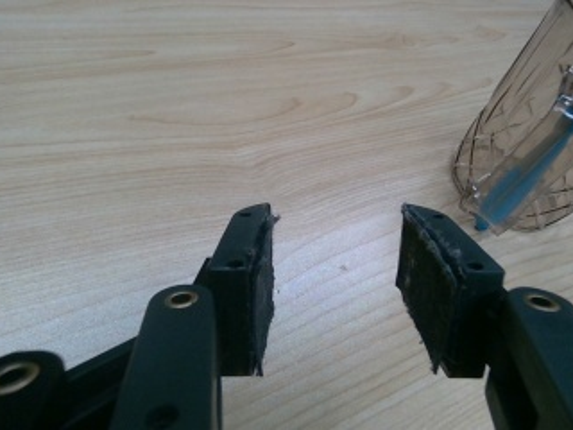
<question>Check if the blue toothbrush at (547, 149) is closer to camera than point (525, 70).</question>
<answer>yes</answer>
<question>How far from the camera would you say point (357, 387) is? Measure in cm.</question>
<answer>14.6 centimetres</answer>
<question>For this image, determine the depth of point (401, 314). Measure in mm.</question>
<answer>169 millimetres</answer>
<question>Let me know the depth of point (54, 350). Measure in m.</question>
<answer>0.135 metres</answer>
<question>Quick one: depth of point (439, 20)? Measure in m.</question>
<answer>0.356 metres</answer>
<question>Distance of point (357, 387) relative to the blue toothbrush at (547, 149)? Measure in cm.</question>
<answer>11.6 centimetres</answer>
